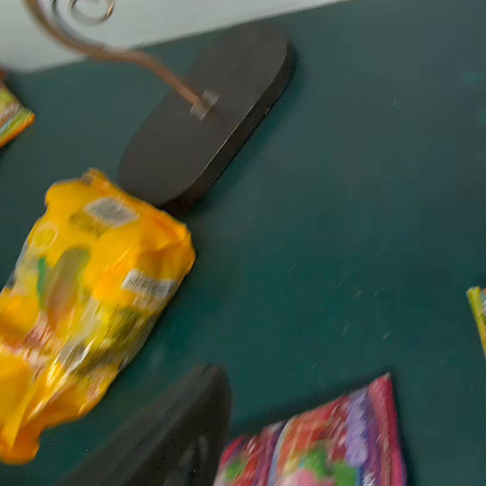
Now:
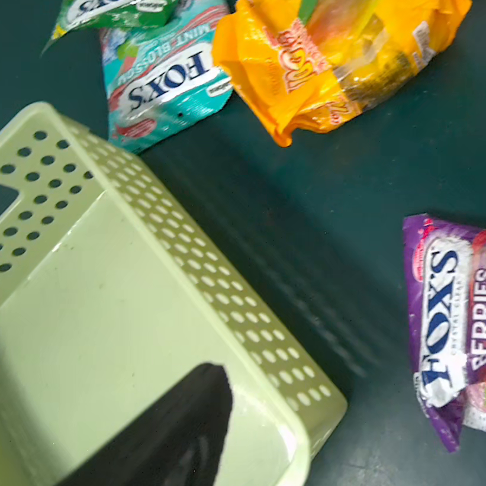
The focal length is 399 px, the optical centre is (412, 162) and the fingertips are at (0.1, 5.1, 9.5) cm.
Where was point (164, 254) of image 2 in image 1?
out of view
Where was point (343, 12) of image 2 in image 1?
[64, 294]
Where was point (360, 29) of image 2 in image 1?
[80, 302]
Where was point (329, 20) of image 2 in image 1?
[55, 306]
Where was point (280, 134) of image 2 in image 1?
[9, 453]
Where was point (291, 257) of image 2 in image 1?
out of view
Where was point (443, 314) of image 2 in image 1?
out of view
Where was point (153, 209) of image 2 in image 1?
out of view
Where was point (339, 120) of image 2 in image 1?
[98, 391]
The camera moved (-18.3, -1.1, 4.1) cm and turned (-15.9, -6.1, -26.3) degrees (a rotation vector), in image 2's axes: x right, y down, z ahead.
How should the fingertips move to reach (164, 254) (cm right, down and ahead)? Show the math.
Same point in image 1: out of view, so can't triangulate
Depth ~ 22.2 cm
Right of the camera ~ -13.9 cm
Down from the camera ~ 4.8 cm
Offset = (right, down, depth) - fingertips = (-13.9, 4.8, 22.2) - (0.1, 5.1, 9.5) = (-14.0, -0.3, 12.7) cm
Between the fingers? no
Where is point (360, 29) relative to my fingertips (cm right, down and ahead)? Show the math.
Same point in image 1: (80, 302)
Lens distortion: small
Without the rotation = (80, 302) rotated by (15.9, 6.1, 26.3) degrees = (146, 47)
Shift in x = 146 - 360 = -214 px
Pixels from centre = 146 - 412 = -266 px
Depth = (focal length * move right - pixels from centre * move ahead) / shift = (399 * (-18.3) - (-266) * 4.1) / (-214) = (-7301.7 - (-1090.6)) / (-214) = -6211.1 / (-214) = 29.0 cm
Right of the camera ~ -3.7 cm
Down from the camera ~ -9.0 cm
Offset = (right, down, depth) - fingertips = (-3.7, -9.0, 29.0) - (0.1, 5.1, 9.5) = (-3.8, -14.1, 19.5) cm
Between the fingers? no
